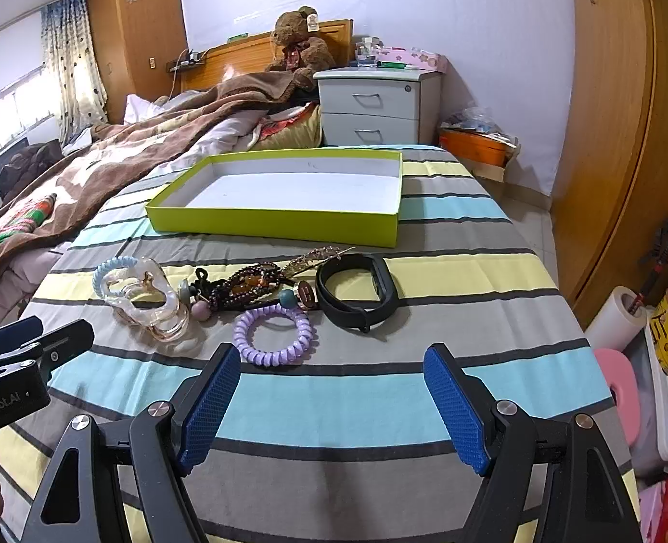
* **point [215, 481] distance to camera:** 11.9 cm
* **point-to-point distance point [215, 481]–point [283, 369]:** 8.0 cm
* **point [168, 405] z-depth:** 7.0 cm
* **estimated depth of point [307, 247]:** 26.0 cm
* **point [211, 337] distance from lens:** 19.3 cm
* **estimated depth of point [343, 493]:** 11.6 cm
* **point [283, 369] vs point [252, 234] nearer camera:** point [283, 369]
